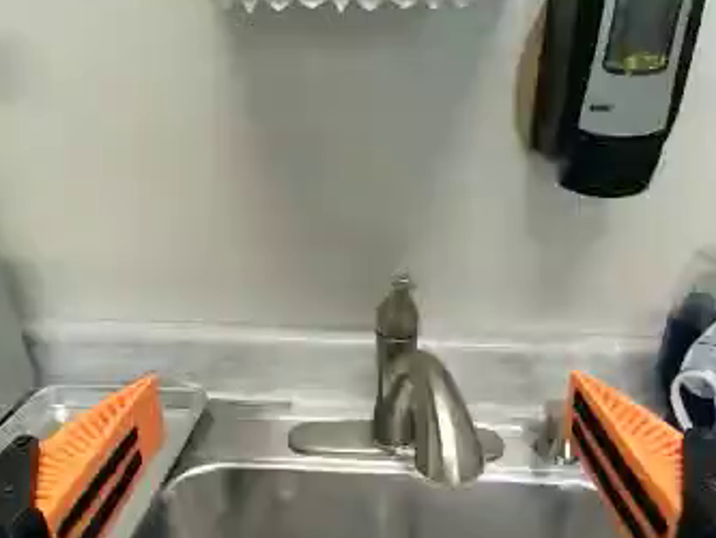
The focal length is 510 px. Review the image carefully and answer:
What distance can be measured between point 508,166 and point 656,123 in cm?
16.0

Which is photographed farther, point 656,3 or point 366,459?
point 366,459

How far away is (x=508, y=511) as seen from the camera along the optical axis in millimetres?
584

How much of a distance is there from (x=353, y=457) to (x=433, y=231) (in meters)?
0.286

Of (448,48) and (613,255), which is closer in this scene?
(448,48)

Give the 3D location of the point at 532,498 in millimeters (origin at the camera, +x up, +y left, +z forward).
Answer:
(-260, -197, 579)

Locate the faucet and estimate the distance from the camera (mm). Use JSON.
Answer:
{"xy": [437, 412], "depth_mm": 388}

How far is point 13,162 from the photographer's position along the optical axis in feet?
2.069

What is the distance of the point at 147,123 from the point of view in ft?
1.967

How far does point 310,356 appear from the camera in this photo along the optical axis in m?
0.687

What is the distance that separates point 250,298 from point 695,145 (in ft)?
1.822

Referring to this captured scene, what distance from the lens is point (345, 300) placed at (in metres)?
0.678

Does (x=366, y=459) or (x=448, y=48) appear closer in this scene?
(x=448, y=48)

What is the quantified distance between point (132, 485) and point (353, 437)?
48.9 cm

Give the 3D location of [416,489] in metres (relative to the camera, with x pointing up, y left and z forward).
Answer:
(-0.254, -0.067, 0.589)

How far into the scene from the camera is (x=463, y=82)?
22.01 inches

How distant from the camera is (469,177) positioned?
601mm

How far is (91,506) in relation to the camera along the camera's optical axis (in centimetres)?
13.6
